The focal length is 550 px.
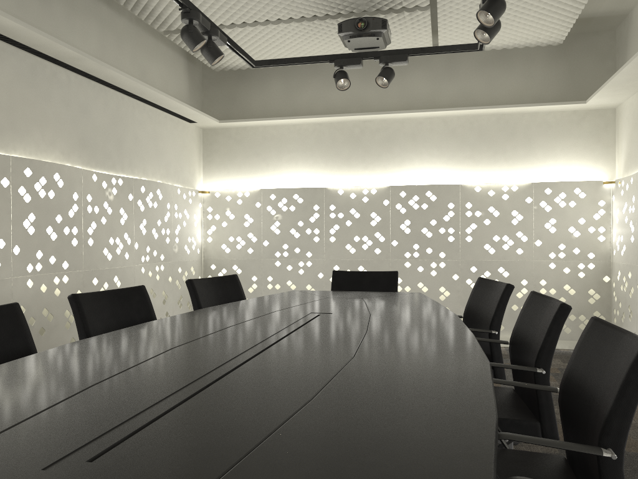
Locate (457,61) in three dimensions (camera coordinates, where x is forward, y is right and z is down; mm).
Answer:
(4873, 1217, -1569)

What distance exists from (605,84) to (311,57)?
2106mm

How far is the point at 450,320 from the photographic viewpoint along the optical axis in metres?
2.08

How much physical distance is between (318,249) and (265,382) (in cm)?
382

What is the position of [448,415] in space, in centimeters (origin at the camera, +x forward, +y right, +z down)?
(99, 23, 31)

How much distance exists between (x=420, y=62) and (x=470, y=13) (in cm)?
116

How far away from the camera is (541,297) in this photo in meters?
2.07

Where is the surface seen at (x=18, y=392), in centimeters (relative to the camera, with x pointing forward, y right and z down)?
(114, -62, 32)

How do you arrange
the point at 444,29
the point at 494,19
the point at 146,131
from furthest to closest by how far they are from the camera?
the point at 146,131
the point at 444,29
the point at 494,19

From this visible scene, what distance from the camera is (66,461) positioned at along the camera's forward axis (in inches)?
31.3

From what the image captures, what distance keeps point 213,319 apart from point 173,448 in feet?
4.24

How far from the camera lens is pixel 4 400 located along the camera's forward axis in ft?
3.58

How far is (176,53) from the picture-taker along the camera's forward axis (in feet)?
16.0

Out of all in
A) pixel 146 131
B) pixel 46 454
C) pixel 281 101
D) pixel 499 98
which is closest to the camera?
pixel 46 454

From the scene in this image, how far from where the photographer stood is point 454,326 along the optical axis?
76.4 inches

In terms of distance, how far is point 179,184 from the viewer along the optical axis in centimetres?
495

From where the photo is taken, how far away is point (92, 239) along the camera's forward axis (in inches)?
143

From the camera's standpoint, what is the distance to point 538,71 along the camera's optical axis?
15.5 ft

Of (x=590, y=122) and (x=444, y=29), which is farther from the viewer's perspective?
(x=590, y=122)

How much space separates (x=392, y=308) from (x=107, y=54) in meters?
2.84

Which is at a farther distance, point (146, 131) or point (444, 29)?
point (146, 131)

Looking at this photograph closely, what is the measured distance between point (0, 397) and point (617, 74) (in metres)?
3.87

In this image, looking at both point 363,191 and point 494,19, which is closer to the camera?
point 494,19
